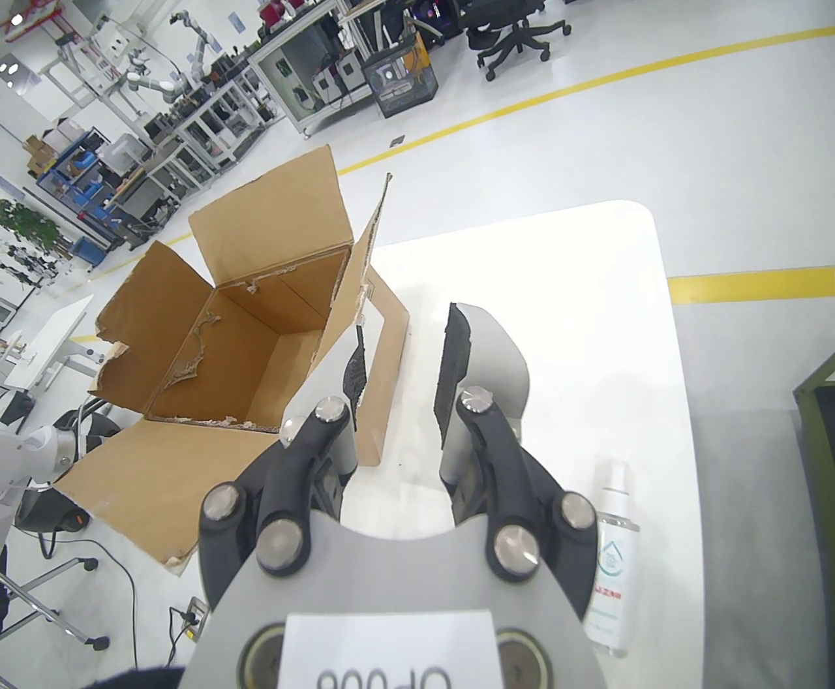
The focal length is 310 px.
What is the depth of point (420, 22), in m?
2.800
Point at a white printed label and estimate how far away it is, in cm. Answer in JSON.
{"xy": [607, 625], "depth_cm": 22.8}
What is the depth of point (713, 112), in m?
1.188
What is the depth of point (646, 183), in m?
1.171
